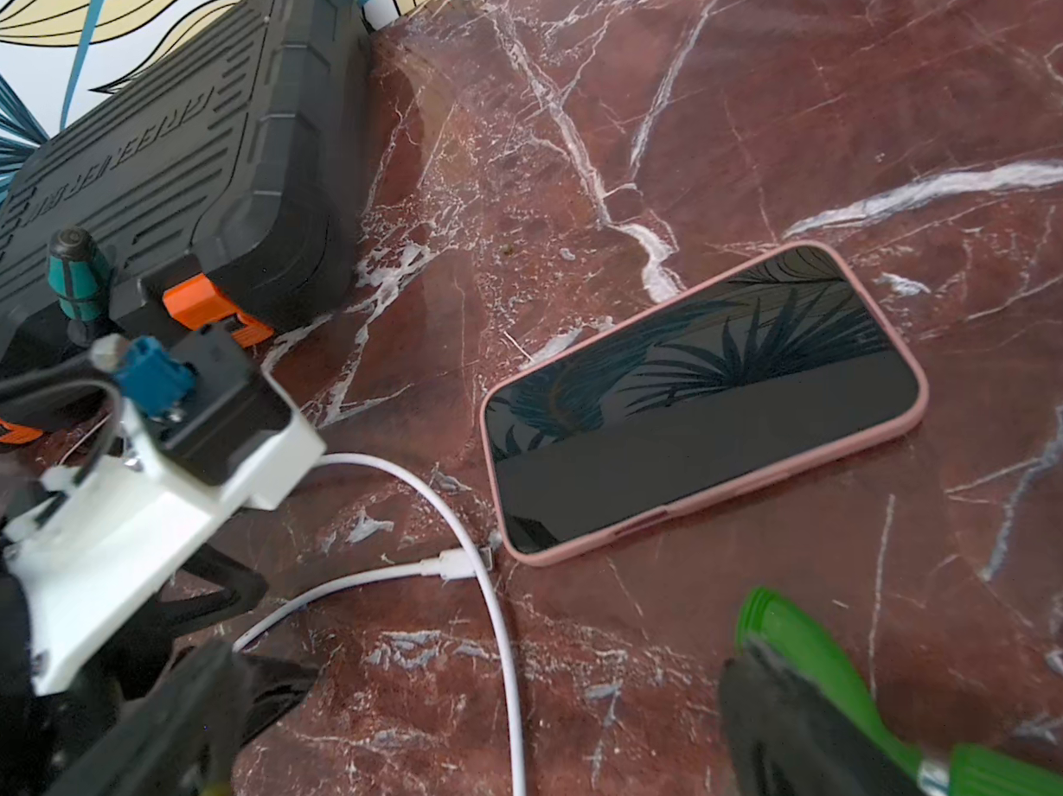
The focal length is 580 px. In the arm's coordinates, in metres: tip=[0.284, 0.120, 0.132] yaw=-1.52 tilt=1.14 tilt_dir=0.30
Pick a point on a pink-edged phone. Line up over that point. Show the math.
Pink-edged phone: pixel (762, 375)
Where the gripper would land: (666, 720)
Gap right in the picture ≈ 0.054 m
Gap up in the picture ≈ 0.095 m
Picture right, in the arm's axes = (cos(yaw), sin(yaw)) = (cos(-1.52), sin(-1.52)) = (0.051, -0.999)
Picture up, in the arm's axes = (-sin(yaw), cos(yaw)) = (0.999, 0.051)
Move = gap right · picture right + gap up · picture up = 0.054 · (0.051, -0.999) + 0.095 · (0.999, 0.051) = (0.098, -0.049) m
Target = tip + move = (0.284, 0.120) + (0.098, -0.049) = (0.382, 0.071) m
Length of the move = √(0.098² + (-0.049)²) = 0.110 m
Lined up to begin with (within 0.02 m)? 0.110 ≥ 0.02, so no
